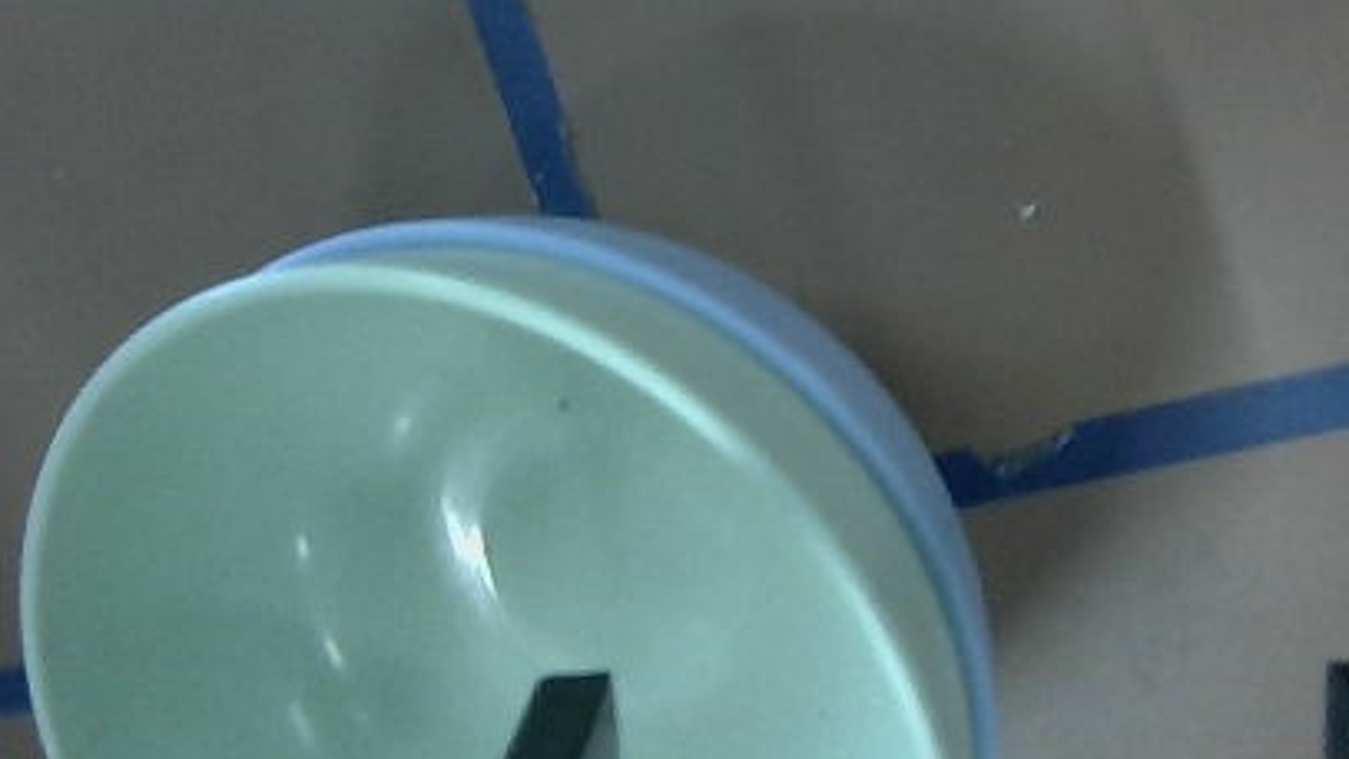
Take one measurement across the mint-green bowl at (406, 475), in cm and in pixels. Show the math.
True span ~ 13.6 cm
Edge pixels: (24, 598), (976, 598)
Span in pixels = 976 - 24 = 952 px
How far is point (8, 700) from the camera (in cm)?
31.2
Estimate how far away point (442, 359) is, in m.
0.239
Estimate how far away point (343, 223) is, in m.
0.268
